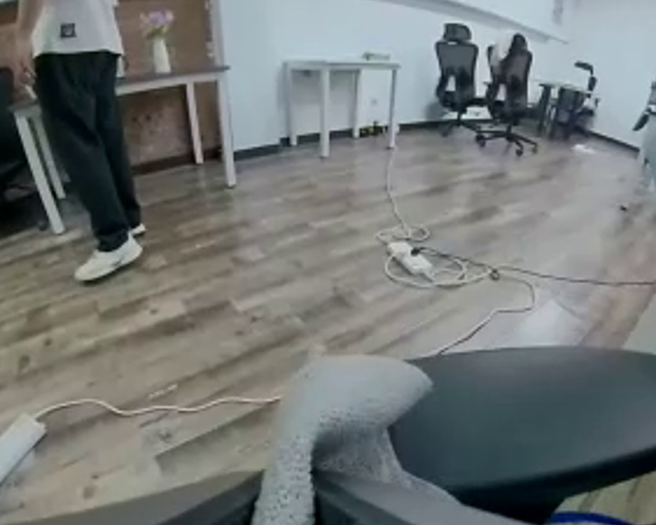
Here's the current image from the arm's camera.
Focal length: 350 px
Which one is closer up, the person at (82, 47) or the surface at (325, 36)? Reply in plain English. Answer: Of the person at (82, 47) and the surface at (325, 36), the camera is closer to the person at (82, 47).
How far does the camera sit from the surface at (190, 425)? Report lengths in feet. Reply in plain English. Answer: The surface at (190, 425) has a depth from the camera of 2.6ft.
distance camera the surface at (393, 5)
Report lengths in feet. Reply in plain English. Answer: Relative to the camera, the surface at (393, 5) sits at a depth of 10.0ft.
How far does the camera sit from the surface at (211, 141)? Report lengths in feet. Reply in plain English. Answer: The z-distance from the camera to the surface at (211, 141) is 8.9ft.
